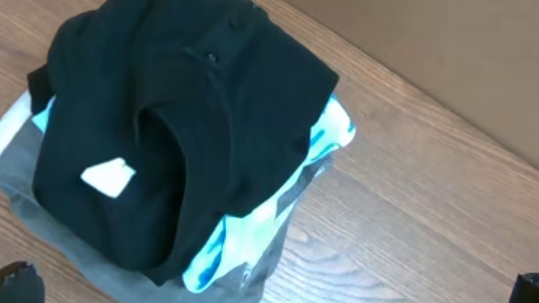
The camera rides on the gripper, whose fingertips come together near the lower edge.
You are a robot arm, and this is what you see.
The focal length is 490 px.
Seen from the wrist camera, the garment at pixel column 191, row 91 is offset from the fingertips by 6.1 centimeters to the left.
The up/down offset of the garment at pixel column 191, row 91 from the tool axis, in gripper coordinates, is 6.3 centimeters down.
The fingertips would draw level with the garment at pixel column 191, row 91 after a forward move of 24.7 centimeters.
